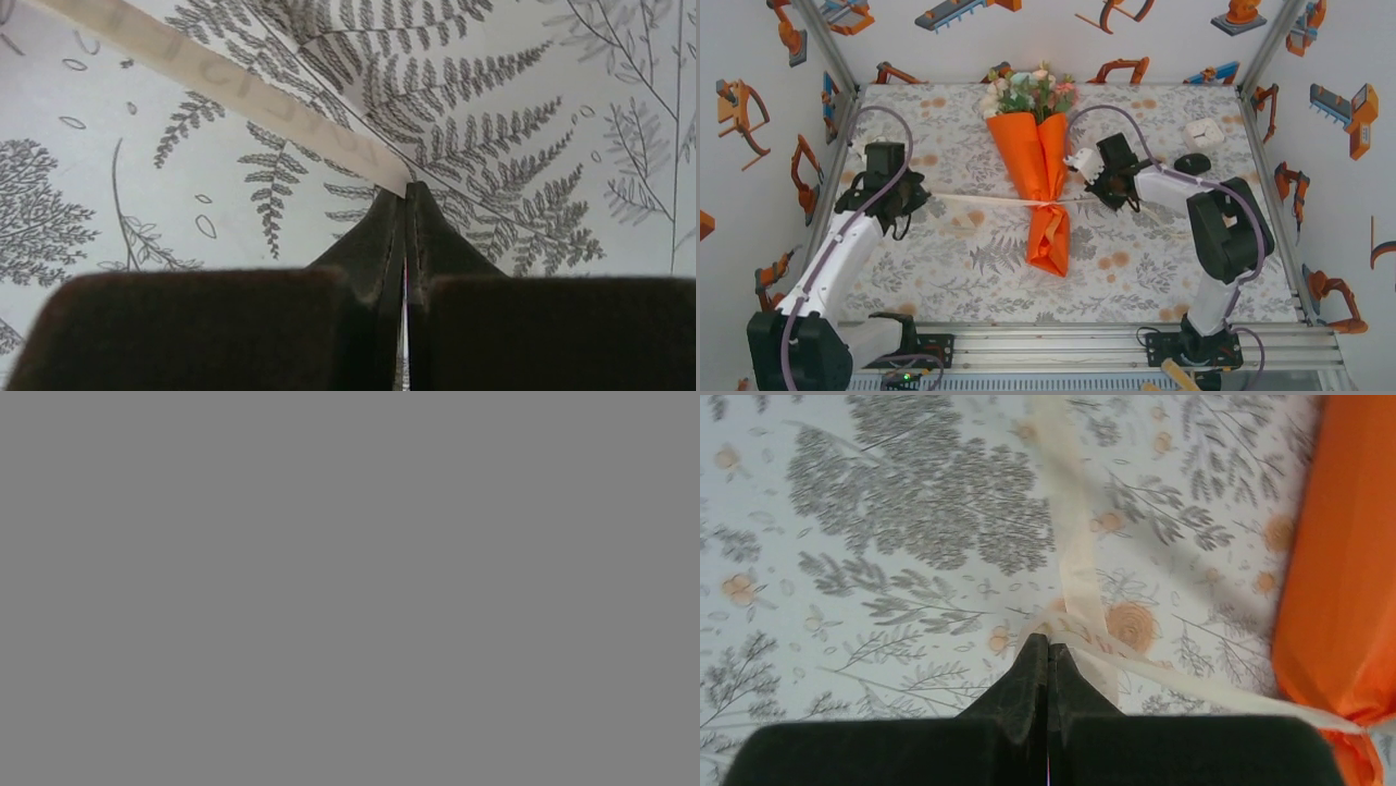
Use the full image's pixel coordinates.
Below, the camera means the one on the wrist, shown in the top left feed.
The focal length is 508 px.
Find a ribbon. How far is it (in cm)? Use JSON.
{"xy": [194, 64], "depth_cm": 12.2}
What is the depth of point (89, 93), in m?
0.12
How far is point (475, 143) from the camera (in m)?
0.15
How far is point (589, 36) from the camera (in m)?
0.14
